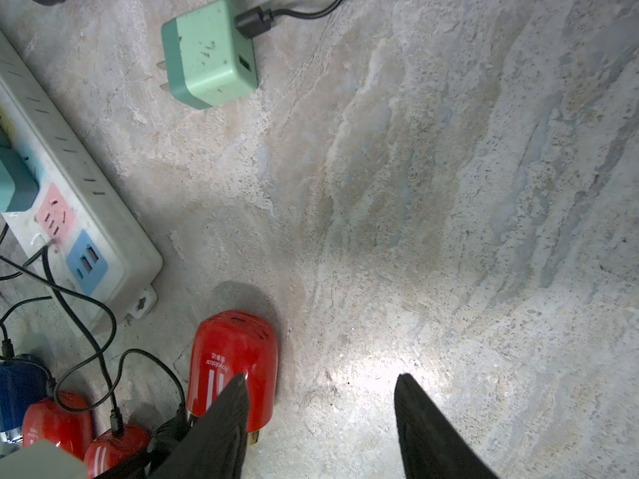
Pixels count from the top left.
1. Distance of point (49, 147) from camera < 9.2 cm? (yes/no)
no
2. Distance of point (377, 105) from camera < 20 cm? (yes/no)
yes
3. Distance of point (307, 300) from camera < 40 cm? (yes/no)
yes
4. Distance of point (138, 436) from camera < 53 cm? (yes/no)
yes
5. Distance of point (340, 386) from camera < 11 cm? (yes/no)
no
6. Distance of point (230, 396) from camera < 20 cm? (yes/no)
yes
